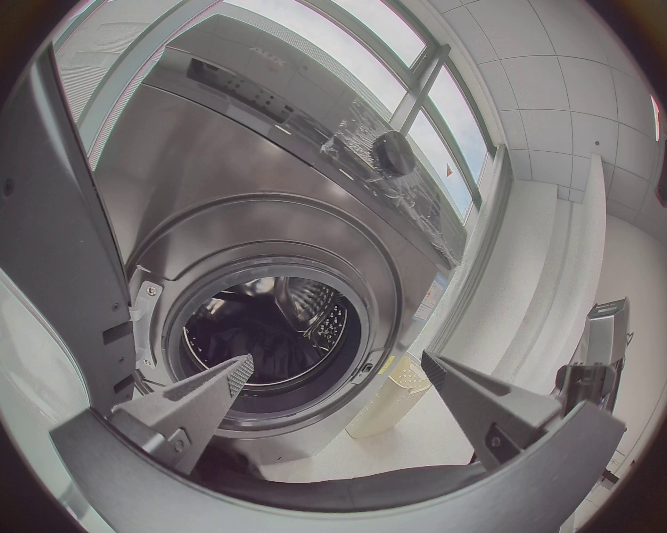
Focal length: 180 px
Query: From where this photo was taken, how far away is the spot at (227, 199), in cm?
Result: 15.2 centimeters
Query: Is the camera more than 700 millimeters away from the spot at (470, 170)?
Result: yep
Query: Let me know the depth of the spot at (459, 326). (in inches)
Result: 73.0 inches
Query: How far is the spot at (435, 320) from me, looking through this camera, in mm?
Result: 1647 millimeters
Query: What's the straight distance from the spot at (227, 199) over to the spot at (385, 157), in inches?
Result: 7.2 inches
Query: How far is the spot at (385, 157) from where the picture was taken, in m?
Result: 0.193 meters
